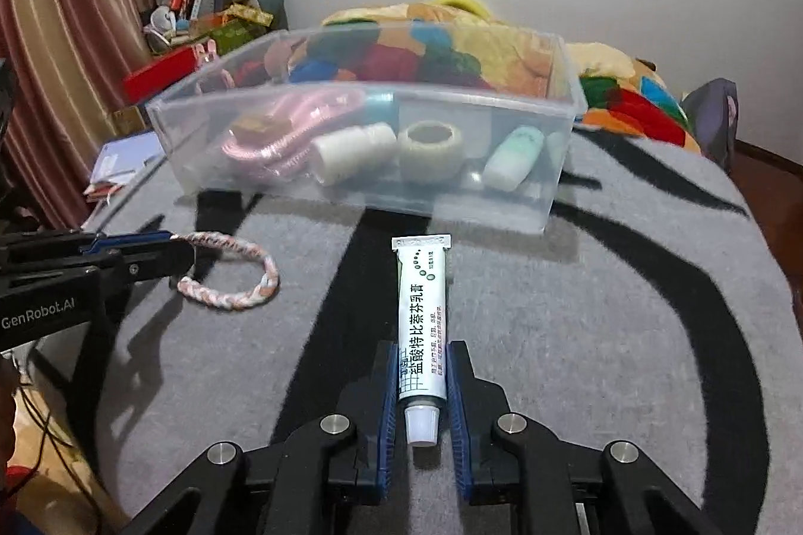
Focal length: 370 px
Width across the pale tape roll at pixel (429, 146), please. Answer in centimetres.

3.1 cm

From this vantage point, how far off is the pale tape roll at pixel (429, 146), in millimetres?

161 mm

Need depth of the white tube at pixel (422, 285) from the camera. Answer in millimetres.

134 mm

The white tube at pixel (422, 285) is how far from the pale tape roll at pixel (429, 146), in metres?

0.067 m

